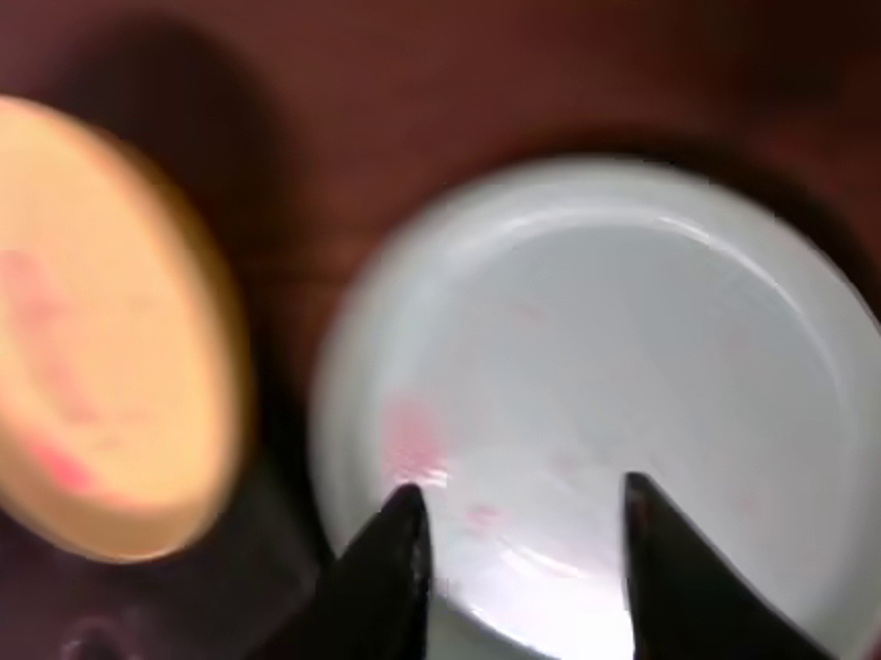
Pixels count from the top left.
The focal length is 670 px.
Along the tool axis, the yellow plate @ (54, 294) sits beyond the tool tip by 0.164 metres.
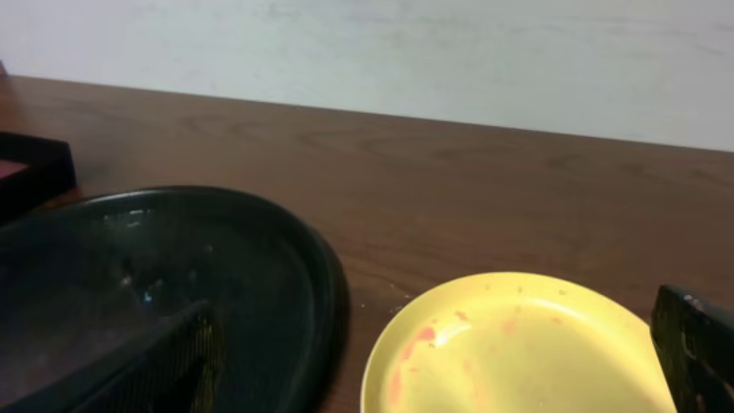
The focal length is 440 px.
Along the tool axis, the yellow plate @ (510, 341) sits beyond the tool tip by 0.147 metres.
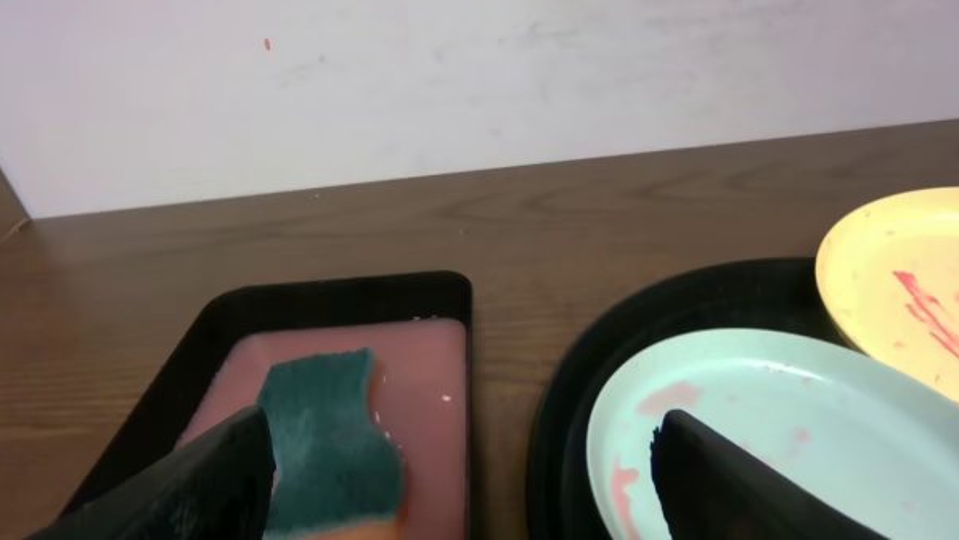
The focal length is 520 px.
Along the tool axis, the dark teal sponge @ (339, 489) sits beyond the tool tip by 0.096 metres.
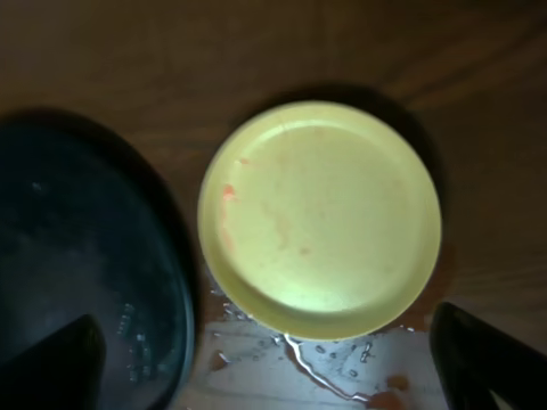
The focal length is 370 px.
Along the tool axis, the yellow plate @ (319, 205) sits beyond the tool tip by 0.210 metres.
